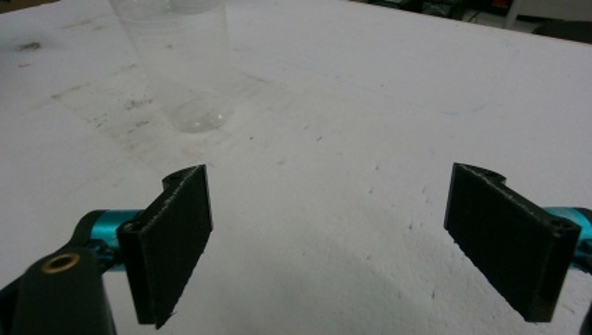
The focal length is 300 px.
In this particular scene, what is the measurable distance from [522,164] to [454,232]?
4.52 inches

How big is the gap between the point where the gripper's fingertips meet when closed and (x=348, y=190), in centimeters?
5.6

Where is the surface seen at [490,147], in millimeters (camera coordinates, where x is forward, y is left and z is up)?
(188, -121, 12)

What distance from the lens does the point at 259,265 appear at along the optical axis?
134mm

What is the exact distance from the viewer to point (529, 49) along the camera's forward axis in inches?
11.48

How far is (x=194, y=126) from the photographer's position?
203 mm

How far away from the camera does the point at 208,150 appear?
193mm

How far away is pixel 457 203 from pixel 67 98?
0.288 metres

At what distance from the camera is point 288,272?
13.2 cm

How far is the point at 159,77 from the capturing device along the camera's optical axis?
0.183m

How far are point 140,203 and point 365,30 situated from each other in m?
0.297

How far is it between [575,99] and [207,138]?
0.885 feet

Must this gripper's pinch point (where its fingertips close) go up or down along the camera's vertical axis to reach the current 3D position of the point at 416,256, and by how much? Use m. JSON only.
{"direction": "down", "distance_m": 0.033}

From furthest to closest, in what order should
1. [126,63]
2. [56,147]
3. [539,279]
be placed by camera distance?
[126,63] > [56,147] > [539,279]

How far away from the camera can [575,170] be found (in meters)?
0.171

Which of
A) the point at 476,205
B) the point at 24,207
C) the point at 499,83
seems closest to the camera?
the point at 476,205

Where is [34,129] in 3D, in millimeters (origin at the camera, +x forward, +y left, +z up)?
(215, 187, 27)

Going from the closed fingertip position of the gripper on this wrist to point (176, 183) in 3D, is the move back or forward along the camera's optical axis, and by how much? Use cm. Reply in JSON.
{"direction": "back", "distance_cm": 2.8}

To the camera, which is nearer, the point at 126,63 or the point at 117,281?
the point at 117,281

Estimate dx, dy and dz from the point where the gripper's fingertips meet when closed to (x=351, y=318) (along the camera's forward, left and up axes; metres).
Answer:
(0.005, -0.013, -0.052)

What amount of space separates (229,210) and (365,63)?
194 mm

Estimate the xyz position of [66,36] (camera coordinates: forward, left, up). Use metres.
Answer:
(0.349, 0.266, 0.151)

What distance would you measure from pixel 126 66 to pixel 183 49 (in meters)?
0.155

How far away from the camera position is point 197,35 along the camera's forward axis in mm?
169

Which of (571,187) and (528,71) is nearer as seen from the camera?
(571,187)

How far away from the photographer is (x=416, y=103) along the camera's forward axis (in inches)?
8.90

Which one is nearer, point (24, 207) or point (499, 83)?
point (24, 207)
